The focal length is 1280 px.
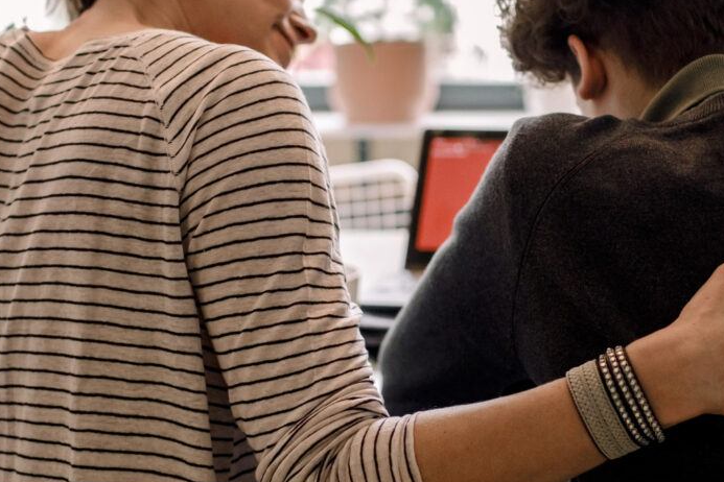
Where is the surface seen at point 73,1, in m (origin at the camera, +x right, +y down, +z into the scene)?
(-0.29, -0.24, 1.33)

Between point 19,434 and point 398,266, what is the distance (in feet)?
3.69

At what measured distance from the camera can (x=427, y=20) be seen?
356 centimetres

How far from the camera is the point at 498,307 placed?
1008 mm

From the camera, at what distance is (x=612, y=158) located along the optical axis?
2.94 ft

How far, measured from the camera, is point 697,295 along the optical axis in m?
0.86

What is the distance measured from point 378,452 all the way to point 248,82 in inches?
11.2

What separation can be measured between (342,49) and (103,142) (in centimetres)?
250

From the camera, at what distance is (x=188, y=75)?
3.15 feet

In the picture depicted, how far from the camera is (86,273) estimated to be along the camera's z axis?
95cm

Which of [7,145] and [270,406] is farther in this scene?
[7,145]

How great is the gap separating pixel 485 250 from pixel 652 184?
0.16m

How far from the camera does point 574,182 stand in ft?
2.95

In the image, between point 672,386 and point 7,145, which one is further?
point 7,145

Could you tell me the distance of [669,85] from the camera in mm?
1030

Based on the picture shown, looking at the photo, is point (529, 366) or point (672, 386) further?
point (529, 366)

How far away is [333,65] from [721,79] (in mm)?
2497

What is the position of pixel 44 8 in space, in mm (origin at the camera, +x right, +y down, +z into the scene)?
(-342, -251, 1413)

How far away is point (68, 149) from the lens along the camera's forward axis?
0.97 metres

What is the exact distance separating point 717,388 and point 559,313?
0.44 ft

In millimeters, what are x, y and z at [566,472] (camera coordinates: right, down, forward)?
(138, 156, 861)
